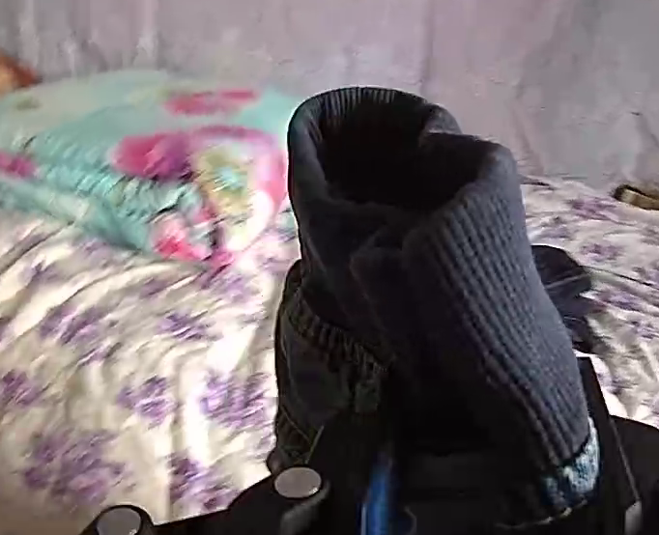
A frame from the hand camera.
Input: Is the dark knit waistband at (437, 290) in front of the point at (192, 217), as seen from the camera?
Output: yes
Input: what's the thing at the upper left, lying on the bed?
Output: a folded, colourful floral blanket
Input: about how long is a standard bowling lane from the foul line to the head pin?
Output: it's 60 feet, or about 18.3 metres.
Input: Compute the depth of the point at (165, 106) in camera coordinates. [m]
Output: ~0.749 m
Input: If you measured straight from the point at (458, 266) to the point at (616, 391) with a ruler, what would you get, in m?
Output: ~0.559 m
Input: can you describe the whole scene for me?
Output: a dark piece of clothing with a ribbed knit band is bunched up in front of the camera, with black gripper parts along the bottom edge. behind it is a bed with a white sheet covered in purple flowers, and a teal and pink floral blanket sits on the left. a pale purplish wall or curtain fills the background.
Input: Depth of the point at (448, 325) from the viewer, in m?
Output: ~0.079 m
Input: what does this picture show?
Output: it shows a dark garment with a ribbed band held up close to the camera above a bed with a floral sheet.
